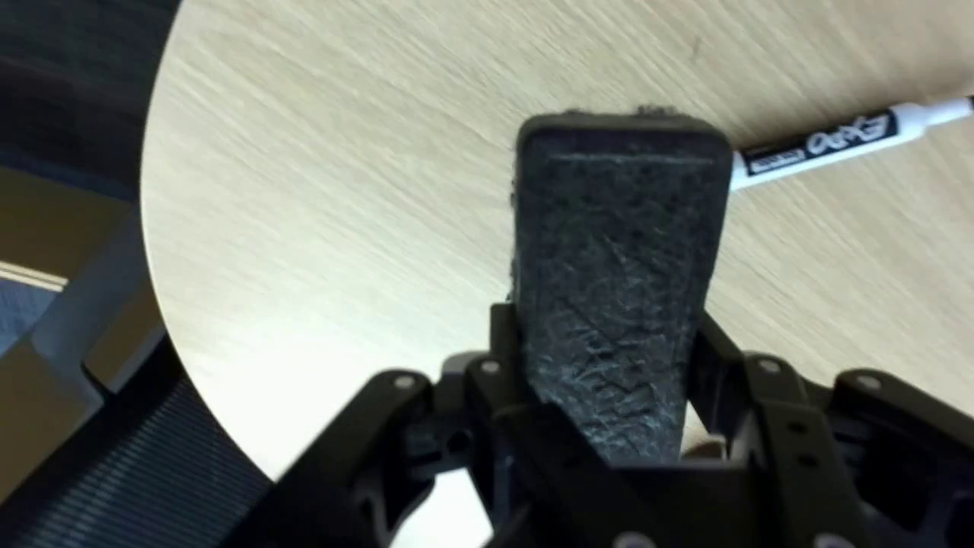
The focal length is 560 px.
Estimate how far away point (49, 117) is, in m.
1.040
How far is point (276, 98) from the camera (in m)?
0.266
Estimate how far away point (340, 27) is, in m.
0.244
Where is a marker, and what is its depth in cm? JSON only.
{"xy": [829, 148], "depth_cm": 24.6}
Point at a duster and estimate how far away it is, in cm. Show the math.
Position in the image: (617, 281)
Edges: (511, 276), (706, 292)
Size in pixels = √((706 - 511)² + (292 - 276)²) = 196 px
Real size ≈ 4.9 cm
Distance from the camera = focal length × real size / size in pixels = 560 × 4.9 / 196 = 14.0 cm
